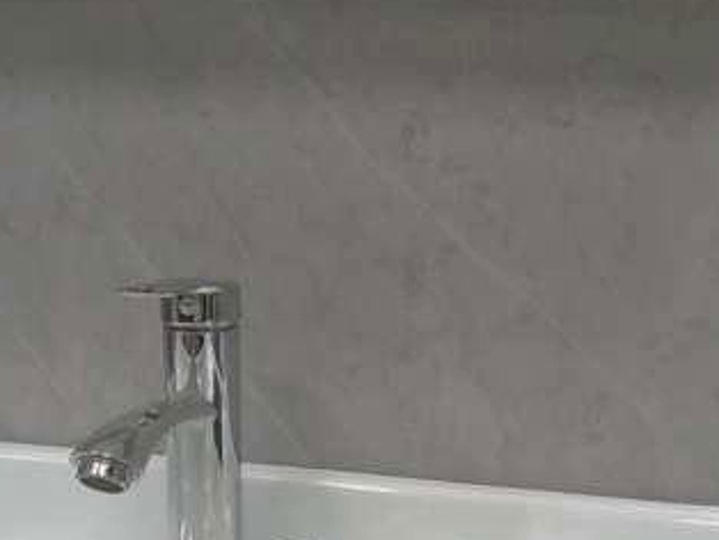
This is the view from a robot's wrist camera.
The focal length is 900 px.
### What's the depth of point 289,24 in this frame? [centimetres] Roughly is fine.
It's about 57 centimetres away.

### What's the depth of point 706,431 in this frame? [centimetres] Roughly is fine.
It's about 51 centimetres away.

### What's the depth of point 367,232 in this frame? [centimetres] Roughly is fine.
It's about 56 centimetres away.

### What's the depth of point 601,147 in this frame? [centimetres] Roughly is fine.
It's about 52 centimetres away.

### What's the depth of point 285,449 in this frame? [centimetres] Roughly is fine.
It's about 58 centimetres away.

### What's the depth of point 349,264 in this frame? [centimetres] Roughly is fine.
It's about 57 centimetres away.

